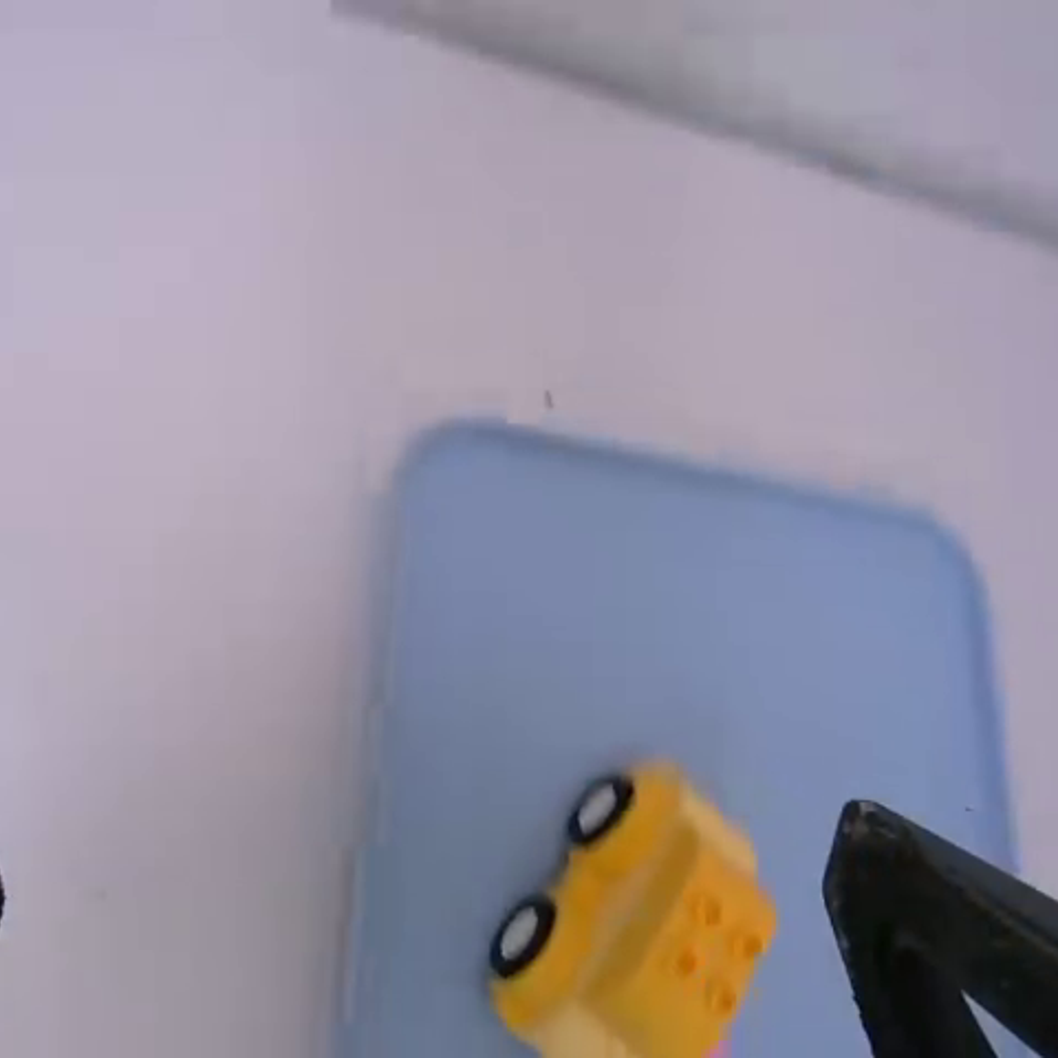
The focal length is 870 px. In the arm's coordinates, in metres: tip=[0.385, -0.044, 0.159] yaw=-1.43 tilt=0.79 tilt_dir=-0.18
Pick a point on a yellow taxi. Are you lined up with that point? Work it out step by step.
Yellow taxi: pixel (635, 898)
Spot straight below the gripper: (228, 819)
Gap right in the picture ≈ 0.123 m
Gap up in the picture ≈ -0.024 m
Picture right, in the arm's axes = (cos(yaw), sin(yaw)) = (cos(-1.43), sin(-1.43)) = (0.140, -0.990)
Picture up, in the arm's axes = (-sin(yaw), cos(yaw)) = (0.990, 0.140)
Move = gap right × picture right + gap up × picture up = 0.123 × (0.140, -0.990) + (-0.024) × (0.990, 0.140) = (-0.007, -0.125) m
Goal = tip + move = (0.385, -0.044) + (-0.007, -0.125) = (0.378, -0.169) m
Length of the move = √((-0.007)² + (-0.125)²) = 0.125 m
Lined up (within 0.02 m)? 0.125 ≥ 0.02, so no
